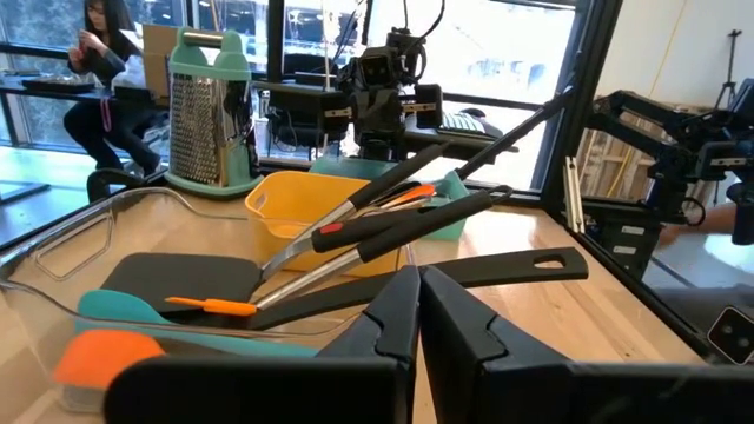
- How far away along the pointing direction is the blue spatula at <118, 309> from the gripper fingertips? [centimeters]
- 13.4 centimeters
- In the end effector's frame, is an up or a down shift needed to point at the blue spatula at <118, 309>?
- Down
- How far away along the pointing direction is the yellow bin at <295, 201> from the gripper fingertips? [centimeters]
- 41.0 centimeters
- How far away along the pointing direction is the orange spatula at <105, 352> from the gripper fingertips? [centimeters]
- 11.2 centimeters
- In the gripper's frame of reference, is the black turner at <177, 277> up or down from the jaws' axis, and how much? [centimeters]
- Down by 10.6 centimeters
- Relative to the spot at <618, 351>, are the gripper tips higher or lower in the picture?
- Higher
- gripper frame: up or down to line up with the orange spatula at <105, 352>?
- Down
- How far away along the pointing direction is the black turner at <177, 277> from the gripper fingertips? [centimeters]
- 19.4 centimeters
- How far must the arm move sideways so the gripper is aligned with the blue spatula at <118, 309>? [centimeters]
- Left by 19.8 centimeters
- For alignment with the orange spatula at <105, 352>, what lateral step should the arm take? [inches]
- Left by 7.8 inches
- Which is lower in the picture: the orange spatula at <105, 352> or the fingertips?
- The orange spatula at <105, 352>
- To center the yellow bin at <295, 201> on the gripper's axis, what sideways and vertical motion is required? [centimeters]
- Left by 13.0 centimeters; down by 10.7 centimeters
